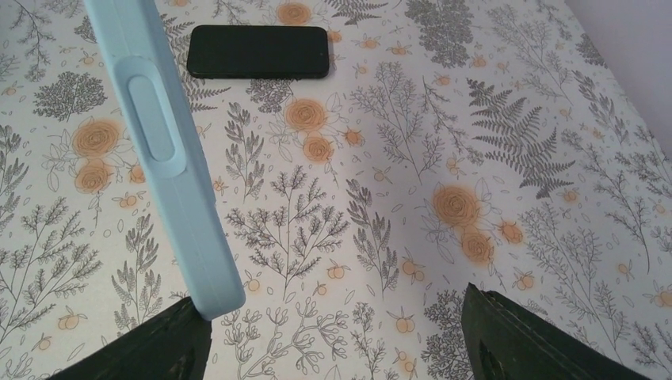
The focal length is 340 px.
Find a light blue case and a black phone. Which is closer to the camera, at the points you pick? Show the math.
Light blue case: pixel (127, 24), depth ≈ 7.2 cm
Black phone: pixel (234, 51), depth ≈ 36.1 cm
Compare the depths: 7.2 < 36.1
Answer: light blue case
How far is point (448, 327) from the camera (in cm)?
27.6
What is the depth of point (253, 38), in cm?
37.1
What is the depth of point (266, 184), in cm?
31.1
